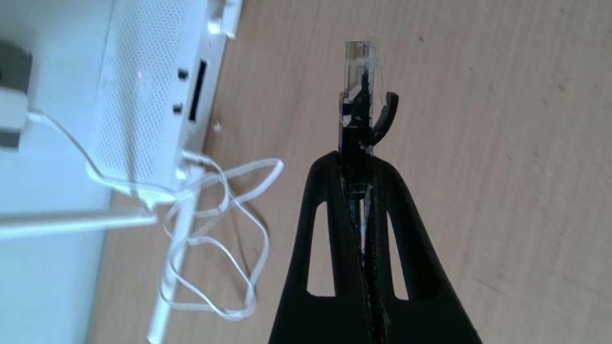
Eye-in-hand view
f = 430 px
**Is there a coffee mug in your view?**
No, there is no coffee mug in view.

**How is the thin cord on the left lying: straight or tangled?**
Tangled in loose loops

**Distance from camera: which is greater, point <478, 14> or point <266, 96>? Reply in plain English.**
Point <266, 96>.

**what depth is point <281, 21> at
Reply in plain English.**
That's 36.9 centimetres.

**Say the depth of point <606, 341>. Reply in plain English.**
Depth: 24.4 centimetres.

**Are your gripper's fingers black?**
Yes, my gripper's fingers are black.

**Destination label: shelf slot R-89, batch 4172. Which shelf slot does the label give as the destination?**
The label gives shelf slot R-89.

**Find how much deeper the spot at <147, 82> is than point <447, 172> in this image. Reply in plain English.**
Roughly 9.9 centimetres.

